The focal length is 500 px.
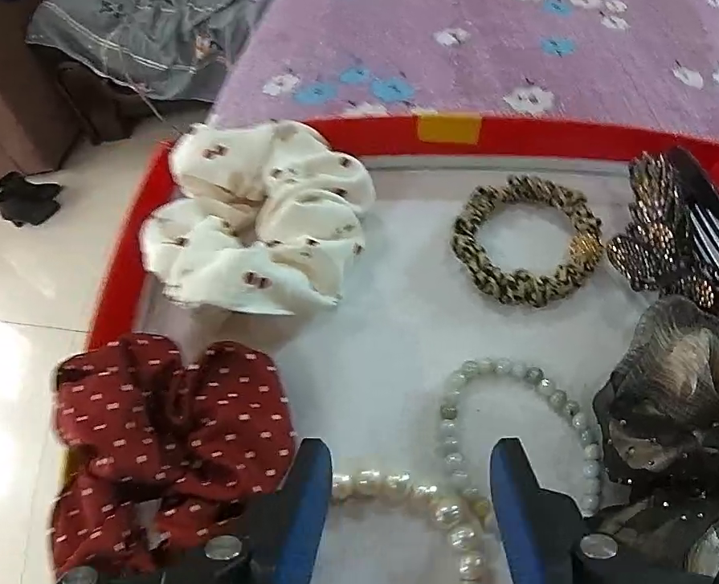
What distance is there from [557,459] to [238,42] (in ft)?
4.025

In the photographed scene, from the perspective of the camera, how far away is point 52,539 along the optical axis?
0.371 ft

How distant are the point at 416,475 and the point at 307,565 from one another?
0.069 meters

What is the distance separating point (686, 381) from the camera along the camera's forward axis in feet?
0.380

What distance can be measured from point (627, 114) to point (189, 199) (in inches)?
8.77

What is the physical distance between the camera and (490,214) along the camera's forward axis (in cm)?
19.3

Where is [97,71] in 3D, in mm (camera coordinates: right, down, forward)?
(-791, -660, 1216)

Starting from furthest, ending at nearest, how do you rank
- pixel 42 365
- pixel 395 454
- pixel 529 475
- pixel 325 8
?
1. pixel 42 365
2. pixel 325 8
3. pixel 395 454
4. pixel 529 475

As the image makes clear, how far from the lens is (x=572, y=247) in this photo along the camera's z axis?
180mm

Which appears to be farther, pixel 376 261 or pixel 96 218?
pixel 96 218

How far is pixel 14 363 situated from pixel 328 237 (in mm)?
1456

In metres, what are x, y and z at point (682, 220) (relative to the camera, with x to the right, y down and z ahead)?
(0.114, -0.028, 0.148)

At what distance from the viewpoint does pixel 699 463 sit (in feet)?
0.344

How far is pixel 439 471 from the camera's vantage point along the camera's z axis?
0.149 m

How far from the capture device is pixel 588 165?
19.9cm

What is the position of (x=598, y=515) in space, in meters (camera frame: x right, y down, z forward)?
(0.073, 0.069, 0.129)

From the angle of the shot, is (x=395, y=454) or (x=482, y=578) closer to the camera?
(x=482, y=578)

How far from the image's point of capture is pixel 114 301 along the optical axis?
0.174 m

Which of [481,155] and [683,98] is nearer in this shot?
[481,155]

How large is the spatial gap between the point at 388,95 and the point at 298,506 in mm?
221

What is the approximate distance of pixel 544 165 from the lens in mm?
201

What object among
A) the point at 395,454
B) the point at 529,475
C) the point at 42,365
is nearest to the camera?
the point at 529,475

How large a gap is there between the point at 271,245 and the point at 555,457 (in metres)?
0.122
